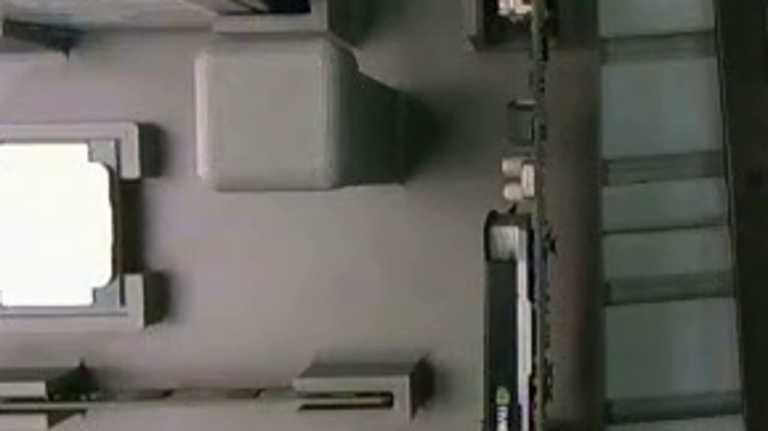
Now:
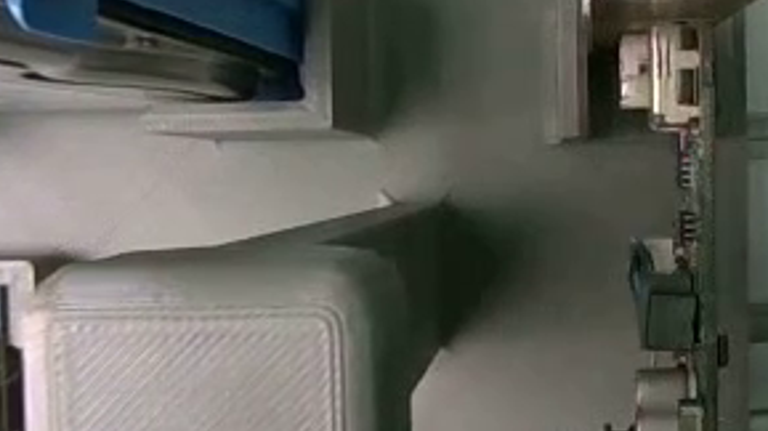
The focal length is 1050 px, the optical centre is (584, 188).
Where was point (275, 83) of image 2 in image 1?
[292, 4]
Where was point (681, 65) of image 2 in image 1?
out of view
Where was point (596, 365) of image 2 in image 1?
[500, 197]
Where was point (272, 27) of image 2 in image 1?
out of view
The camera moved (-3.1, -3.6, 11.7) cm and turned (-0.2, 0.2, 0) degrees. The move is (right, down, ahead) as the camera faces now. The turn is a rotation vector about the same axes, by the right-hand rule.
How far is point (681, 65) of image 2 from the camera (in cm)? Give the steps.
Same point in image 1: out of view, so can't triangulate
Depth by eye ≈ 14.7 cm
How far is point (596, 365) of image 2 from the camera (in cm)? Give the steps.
Same point in image 1: (500, 197)
Lens distortion: small
Without the rotation = (500, 197) rotated by (0.2, -0.2, 0) degrees = (496, 193)
Parallax in y = 193 - 365 = -172 px
Pixels from centre = 193 - 188 = 5 px
Depth = (focal length × move down - pixels from centre × move ahead) / parallax = (1050 × (-3.6) - 5 × 11.7) / (-172) = (-3780 - 58.5) / (-172) = -3838.5 / (-172) = 22.3 cm
